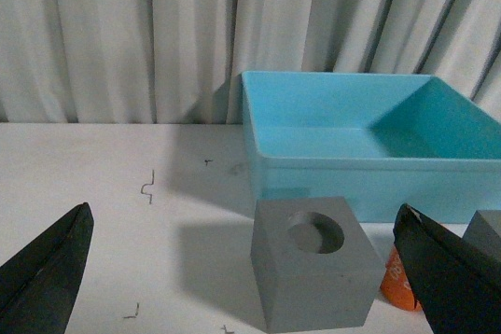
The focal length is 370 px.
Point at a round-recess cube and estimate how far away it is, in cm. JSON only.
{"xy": [313, 274], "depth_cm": 29.0}
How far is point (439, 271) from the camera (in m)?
0.08
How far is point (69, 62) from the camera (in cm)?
57.7
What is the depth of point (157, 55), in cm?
56.5
